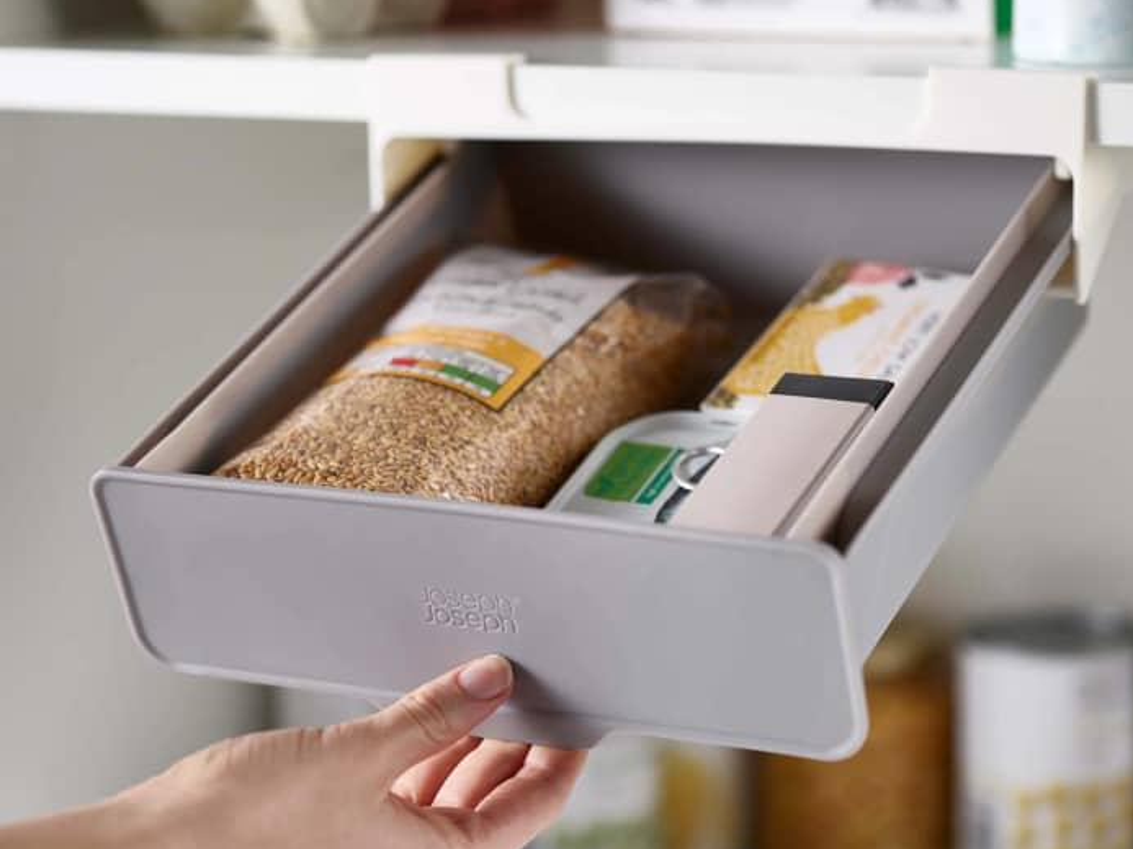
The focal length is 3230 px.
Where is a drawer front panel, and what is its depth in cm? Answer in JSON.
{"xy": [489, 596], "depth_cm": 93.2}
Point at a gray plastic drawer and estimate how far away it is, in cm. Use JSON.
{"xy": [568, 568], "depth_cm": 91.4}
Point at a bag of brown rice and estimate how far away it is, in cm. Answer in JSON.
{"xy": [497, 378], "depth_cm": 101.1}
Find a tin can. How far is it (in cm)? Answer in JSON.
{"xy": [1047, 763], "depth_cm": 132.9}
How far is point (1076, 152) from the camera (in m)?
0.985
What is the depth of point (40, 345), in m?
1.228
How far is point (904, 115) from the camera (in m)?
1.003
